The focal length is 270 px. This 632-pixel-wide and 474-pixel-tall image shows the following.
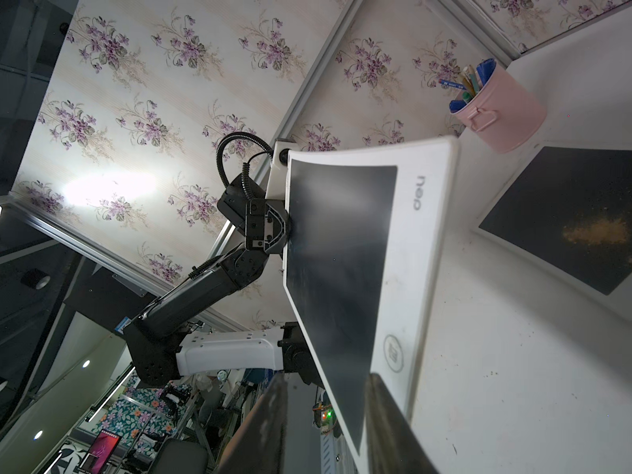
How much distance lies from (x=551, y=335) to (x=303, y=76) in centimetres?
67.2

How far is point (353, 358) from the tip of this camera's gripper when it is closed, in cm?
3.8

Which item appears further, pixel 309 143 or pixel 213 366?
pixel 309 143

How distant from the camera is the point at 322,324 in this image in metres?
0.18

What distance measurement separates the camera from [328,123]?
27.81 inches

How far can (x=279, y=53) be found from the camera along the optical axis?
0.65 meters

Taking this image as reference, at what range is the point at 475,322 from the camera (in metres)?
0.33

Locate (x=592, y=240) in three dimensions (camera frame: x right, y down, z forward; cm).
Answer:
(27.1, 0.3, 25.6)

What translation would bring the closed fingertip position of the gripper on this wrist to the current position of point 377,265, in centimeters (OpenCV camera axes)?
(2.3, -3.9, 1.2)

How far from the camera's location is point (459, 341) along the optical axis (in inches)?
13.08

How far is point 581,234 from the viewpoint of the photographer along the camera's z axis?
26.6 centimetres

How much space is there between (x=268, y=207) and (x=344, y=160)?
0.21 meters

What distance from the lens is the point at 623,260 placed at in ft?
0.74

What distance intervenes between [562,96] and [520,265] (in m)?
0.27

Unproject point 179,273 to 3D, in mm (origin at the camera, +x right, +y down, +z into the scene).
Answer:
(-397, 100, 780)

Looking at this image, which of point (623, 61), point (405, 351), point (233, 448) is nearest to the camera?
point (233, 448)

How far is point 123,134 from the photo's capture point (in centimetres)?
69.1

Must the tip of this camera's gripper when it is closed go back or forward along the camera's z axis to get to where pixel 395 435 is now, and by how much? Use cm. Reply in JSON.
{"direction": "back", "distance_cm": 2.9}

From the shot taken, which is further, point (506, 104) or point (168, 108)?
point (168, 108)

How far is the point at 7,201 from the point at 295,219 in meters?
0.92

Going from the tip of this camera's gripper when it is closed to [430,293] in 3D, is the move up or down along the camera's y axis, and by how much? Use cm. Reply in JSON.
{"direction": "up", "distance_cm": 3.4}

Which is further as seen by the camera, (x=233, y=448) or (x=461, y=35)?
(x=461, y=35)

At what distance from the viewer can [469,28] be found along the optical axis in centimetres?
64.7

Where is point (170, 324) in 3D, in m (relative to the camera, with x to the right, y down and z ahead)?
(-0.251, 0.140, 0.461)

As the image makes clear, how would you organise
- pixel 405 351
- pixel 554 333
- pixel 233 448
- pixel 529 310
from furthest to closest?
pixel 529 310
pixel 554 333
pixel 405 351
pixel 233 448

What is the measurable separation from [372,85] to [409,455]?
0.76 meters

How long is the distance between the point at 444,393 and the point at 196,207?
2.259 ft
